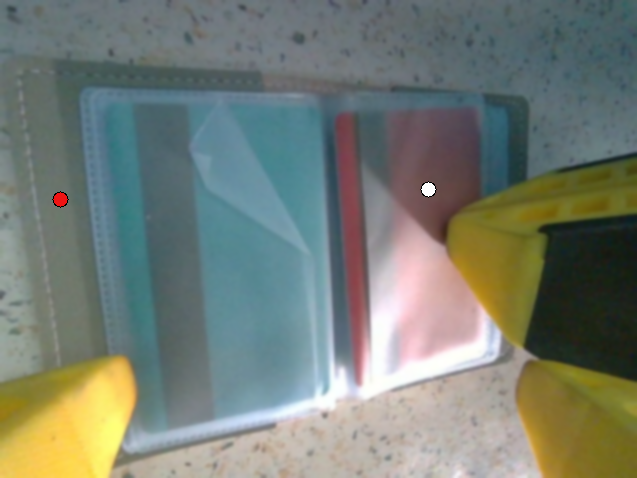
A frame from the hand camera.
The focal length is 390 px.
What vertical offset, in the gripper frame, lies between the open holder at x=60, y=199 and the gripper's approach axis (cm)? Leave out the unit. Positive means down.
-3.9
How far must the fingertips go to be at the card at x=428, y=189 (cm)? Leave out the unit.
6.7
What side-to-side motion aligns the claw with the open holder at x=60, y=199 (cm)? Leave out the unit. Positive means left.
+6.5
